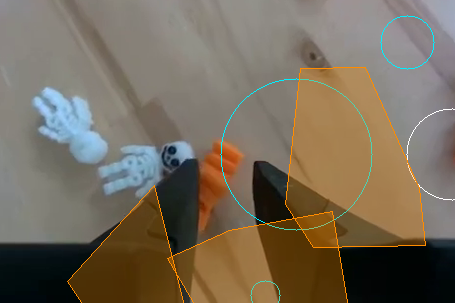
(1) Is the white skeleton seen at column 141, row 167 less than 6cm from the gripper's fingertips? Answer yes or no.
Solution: yes
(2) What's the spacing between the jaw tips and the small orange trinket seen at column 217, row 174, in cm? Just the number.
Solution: 0.7
